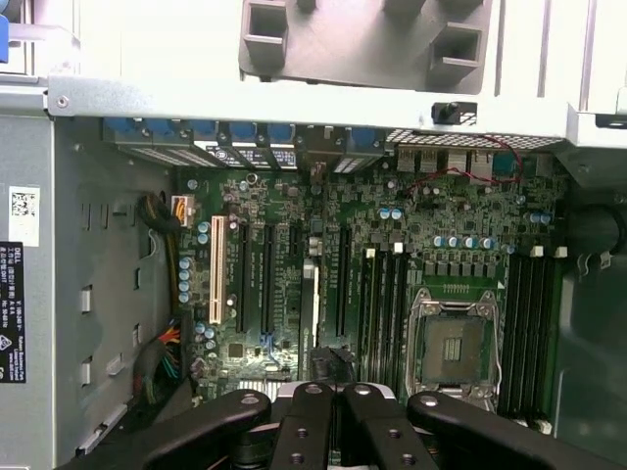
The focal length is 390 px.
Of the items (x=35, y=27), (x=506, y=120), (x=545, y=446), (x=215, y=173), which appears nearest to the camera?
(x=545, y=446)

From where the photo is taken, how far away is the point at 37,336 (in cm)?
17.2

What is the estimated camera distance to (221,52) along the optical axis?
32.5cm

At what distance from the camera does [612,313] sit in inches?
10.81

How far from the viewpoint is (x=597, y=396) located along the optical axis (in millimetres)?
285

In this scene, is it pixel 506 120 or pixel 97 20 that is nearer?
pixel 506 120

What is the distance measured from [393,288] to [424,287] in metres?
0.03

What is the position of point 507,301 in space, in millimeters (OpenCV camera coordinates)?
(165, 52, 323)

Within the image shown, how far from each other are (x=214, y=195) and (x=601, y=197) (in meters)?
0.30

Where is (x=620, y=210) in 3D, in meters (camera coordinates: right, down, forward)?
(0.216, -0.021, 0.268)

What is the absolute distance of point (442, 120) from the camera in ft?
0.55

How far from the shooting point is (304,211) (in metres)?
0.32

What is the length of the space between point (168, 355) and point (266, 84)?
0.693ft

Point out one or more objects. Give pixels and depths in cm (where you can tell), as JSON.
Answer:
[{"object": "CPU socket", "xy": [455, 344], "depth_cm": 32.6}, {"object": "gpu", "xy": [313, 308]}]

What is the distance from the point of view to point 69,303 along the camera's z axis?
0.601 ft

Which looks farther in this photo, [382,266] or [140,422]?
[382,266]

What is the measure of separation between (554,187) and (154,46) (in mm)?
357

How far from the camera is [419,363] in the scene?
32.5 cm
